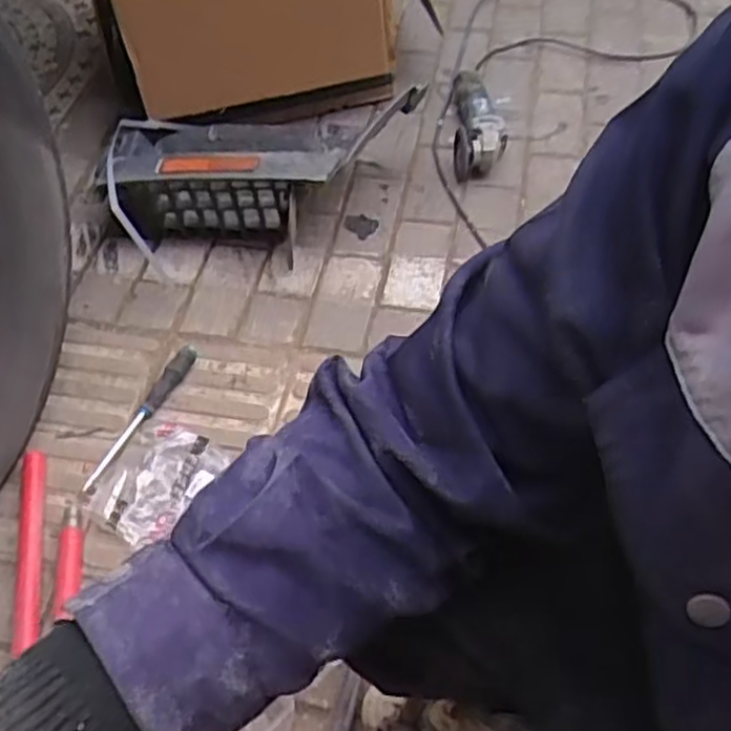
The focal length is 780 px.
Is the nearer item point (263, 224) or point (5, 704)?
point (5, 704)

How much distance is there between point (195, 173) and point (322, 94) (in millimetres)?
385

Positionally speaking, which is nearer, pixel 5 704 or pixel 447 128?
pixel 5 704

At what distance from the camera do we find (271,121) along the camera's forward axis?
1.368m

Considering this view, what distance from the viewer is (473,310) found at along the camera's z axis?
1.177ft

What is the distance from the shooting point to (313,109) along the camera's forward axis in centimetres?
141.9

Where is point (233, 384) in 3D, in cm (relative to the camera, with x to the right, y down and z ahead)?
(-19.0, 2.8, 112.3)

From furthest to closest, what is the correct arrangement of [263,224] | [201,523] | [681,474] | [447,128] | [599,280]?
1. [447,128]
2. [263,224]
3. [201,523]
4. [599,280]
5. [681,474]

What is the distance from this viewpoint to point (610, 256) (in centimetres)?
28.1

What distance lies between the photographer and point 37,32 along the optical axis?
175.1 centimetres

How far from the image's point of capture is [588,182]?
0.306 m

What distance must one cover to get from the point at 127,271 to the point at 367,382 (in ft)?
3.346

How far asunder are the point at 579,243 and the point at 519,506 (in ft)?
0.412

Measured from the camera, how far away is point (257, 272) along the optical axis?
1.250m

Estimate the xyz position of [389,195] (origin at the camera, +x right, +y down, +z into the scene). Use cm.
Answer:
(4.0, -28.9, 133.1)

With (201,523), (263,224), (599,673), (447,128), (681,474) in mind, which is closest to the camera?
(681,474)

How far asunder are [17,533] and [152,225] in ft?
1.760

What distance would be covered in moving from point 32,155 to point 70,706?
84.3cm

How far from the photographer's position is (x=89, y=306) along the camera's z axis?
4.069 ft

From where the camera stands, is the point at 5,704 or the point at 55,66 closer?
the point at 5,704

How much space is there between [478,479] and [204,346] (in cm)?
87.7

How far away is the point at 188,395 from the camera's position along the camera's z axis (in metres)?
1.109

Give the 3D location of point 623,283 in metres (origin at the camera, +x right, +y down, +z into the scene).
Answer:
(0.091, -0.029, 0.277)
